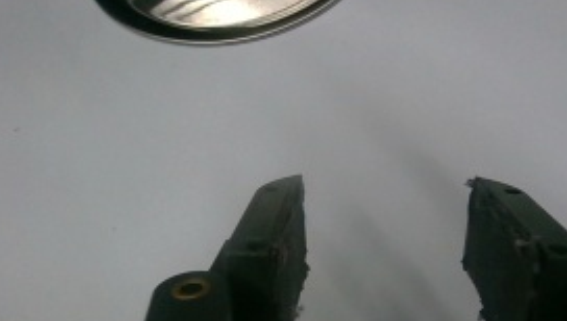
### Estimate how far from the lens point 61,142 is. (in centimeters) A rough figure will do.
About 20 cm from the camera.

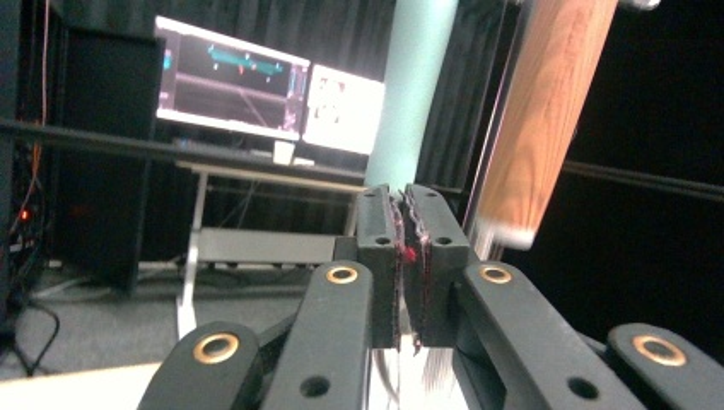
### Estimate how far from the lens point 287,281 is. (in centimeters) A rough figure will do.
About 222 cm from the camera.

